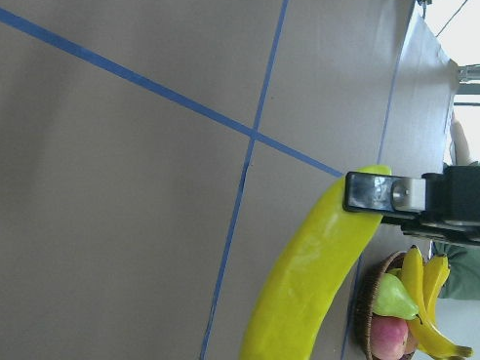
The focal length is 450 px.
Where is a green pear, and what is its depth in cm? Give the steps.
Position in the image: (394, 301)
Edges: (376, 292), (412, 301)
Apparent size = √((412 - 376)² + (301 - 292)²) = 37 px
Actual size ≈ 6.4 cm
Distance = focal length · actual size / apparent size = 450 · 6.4 / 37 = 77.8 cm
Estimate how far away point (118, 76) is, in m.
0.43
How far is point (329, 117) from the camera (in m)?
0.72
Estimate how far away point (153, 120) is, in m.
0.46
